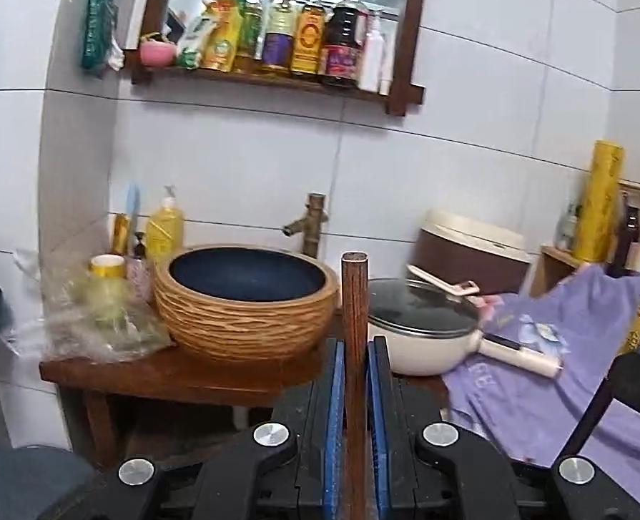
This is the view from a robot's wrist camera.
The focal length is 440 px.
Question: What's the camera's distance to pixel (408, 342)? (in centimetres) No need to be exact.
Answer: 78 centimetres

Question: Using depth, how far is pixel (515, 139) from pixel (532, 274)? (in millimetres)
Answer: 440 millimetres

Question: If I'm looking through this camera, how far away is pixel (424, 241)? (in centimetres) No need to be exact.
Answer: 106 centimetres

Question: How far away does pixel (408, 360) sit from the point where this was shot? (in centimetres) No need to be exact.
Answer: 80 centimetres

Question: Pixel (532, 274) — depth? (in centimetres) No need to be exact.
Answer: 129 centimetres

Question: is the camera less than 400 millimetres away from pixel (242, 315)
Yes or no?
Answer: no

